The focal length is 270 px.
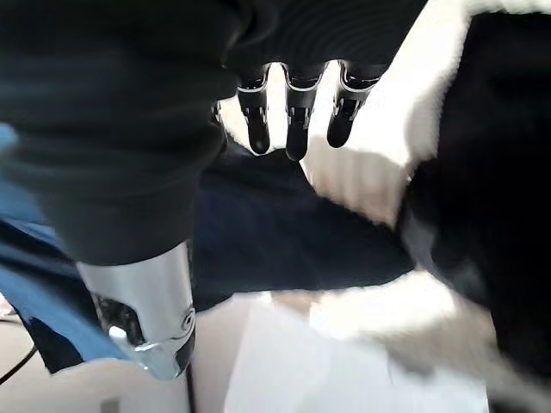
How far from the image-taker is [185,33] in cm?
4.8

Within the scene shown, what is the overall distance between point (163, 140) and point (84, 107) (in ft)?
0.05

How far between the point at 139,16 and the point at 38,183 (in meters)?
0.04

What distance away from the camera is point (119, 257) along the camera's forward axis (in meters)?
0.07

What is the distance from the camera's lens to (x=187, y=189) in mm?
74

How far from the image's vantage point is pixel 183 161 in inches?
2.54

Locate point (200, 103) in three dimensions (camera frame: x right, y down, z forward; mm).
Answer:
(-14, -25, 60)

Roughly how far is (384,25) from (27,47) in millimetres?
78

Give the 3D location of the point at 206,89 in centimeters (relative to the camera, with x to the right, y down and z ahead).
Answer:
(-1.2, -2.8, 5.8)

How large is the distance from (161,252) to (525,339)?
260 millimetres

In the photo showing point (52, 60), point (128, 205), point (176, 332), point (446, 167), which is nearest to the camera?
point (52, 60)

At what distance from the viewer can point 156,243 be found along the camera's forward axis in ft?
0.25

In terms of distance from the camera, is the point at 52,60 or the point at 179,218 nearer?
the point at 52,60

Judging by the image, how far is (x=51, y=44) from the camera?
4.0 cm

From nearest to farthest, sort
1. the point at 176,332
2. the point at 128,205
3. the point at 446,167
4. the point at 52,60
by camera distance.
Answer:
the point at 52,60
the point at 128,205
the point at 176,332
the point at 446,167

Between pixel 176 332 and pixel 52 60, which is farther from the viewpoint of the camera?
pixel 176 332

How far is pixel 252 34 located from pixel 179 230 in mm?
54

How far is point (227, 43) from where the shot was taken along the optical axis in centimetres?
5.6

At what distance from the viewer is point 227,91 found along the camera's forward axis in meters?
0.07

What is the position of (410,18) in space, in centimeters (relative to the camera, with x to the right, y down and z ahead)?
(4.0, -5.4, 7.3)

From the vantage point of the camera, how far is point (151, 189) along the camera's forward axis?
65 mm

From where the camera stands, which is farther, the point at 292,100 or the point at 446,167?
the point at 446,167

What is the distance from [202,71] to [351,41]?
1.76 inches
